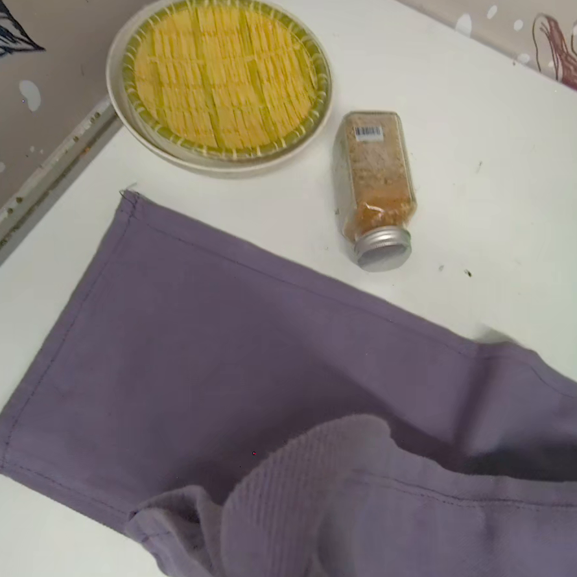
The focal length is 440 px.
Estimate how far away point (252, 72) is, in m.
0.404
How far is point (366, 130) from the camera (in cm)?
34.3
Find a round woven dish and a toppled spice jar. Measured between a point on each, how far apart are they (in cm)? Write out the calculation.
Round woven dish: pixel (220, 74), depth ~ 40.1 cm
Toppled spice jar: pixel (375, 204), depth ~ 32.7 cm
Gap in the image plane ~ 18.3 cm
Depth gap = 40.1 - 32.7 = 7.4 cm
Distance = sqrt(gap in the image plane**2 + depth gap**2) = sqrt(18.3**2 + 7.4**2) = 19.7 cm
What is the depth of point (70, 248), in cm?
34.5
